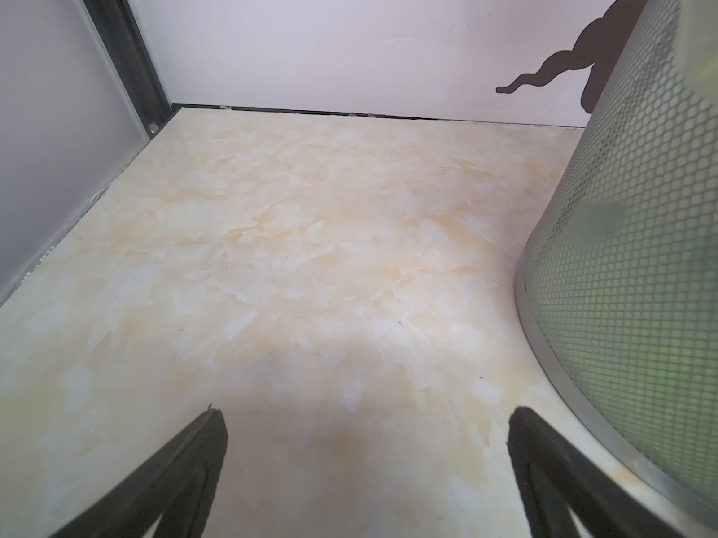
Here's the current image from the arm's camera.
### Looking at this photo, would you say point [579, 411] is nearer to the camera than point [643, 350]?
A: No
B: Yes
A

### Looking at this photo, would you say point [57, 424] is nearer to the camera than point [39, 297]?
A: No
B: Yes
B

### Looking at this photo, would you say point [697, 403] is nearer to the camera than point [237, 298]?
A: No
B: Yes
B

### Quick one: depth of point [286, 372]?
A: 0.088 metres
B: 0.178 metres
B

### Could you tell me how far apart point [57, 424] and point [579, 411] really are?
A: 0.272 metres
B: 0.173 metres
A

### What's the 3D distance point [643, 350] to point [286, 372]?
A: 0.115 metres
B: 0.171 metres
B

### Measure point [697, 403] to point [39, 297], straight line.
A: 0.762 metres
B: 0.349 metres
B

